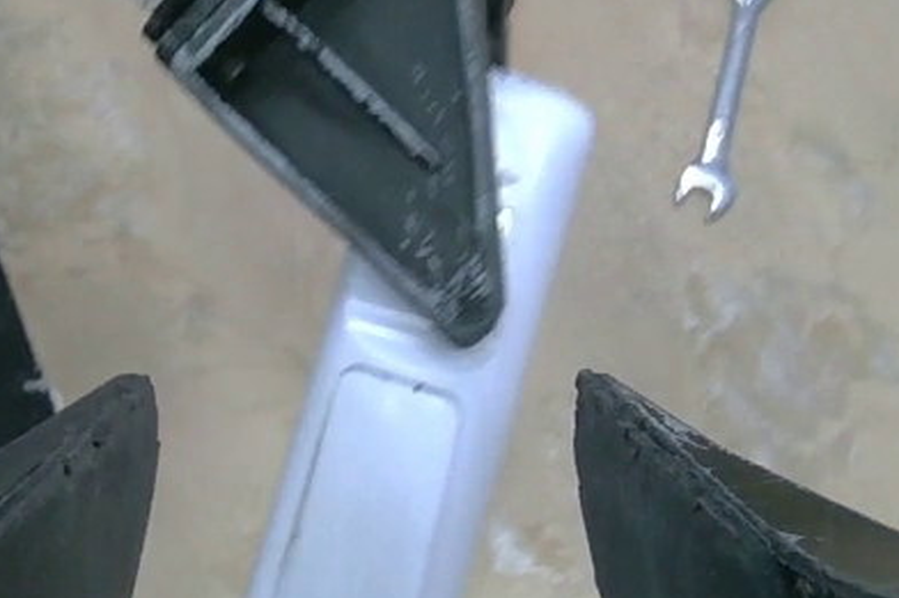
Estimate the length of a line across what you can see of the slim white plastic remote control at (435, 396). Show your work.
True size ≈ 4.3 cm
Opposite edges: (319, 361), (512, 419)
Size in pixels = √((512 − 319)² + (419 − 361)²) = 202 px
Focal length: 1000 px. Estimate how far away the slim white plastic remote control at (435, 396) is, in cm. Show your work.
Distance = focal length × true size / size in pixels = 1000 × 4.3 / 202 = 21.3 cm
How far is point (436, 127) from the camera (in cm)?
20.1
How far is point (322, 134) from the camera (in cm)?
20.6
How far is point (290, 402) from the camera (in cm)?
41.2
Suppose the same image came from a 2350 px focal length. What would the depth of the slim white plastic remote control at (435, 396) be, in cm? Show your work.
Distance = focal length × true size / size in pixels = 2350 × 4.3 / 202 = 50.0 cm
